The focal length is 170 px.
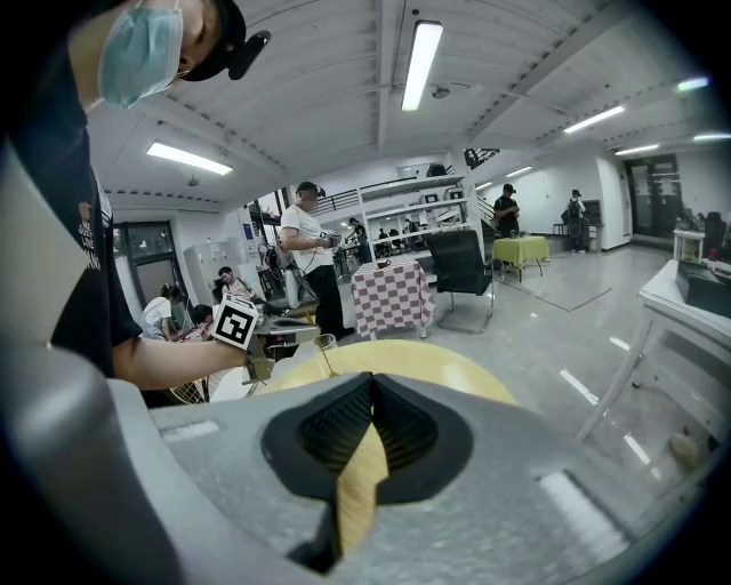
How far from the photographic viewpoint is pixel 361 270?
1.774 m

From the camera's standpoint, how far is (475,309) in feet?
6.519

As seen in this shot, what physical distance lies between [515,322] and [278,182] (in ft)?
15.321

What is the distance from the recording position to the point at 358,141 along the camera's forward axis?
269.6 centimetres

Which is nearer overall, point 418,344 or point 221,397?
point 418,344

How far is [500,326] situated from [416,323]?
0.934 meters

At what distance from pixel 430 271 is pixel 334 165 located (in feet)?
9.587

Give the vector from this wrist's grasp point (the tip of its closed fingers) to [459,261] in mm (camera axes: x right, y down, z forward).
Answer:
(833, -295, 1354)

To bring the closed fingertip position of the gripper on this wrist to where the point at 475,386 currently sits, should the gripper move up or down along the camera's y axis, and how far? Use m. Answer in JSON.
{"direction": "down", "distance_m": 0.157}

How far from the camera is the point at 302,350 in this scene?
6.656ft

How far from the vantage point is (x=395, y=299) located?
63.19 inches

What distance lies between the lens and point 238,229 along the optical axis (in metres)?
3.929

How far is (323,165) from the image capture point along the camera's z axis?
3.029m

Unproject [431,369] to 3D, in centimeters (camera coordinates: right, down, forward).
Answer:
(16.2, 21.3, 41.1)

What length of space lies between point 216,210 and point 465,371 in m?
5.182

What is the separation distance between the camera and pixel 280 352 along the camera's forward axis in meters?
0.325

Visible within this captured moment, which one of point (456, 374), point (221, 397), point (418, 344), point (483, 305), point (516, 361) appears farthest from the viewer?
point (483, 305)

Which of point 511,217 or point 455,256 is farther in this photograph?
point 511,217

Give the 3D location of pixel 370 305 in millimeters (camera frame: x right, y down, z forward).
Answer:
(18, 171, 1638)

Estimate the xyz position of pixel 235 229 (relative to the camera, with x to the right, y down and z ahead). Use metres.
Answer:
(-3.563, -1.573, 3.847)

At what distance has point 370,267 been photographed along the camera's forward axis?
1.812 metres

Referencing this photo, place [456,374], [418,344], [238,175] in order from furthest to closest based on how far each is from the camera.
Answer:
[238,175]
[418,344]
[456,374]

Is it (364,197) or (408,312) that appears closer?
(408,312)

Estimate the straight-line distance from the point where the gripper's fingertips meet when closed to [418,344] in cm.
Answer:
45.1

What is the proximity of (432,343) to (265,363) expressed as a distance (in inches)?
63.56

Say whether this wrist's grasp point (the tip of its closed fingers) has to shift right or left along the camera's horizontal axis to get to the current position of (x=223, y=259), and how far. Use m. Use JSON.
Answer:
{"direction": "left", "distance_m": 3.034}

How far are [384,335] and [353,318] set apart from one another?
2.718ft
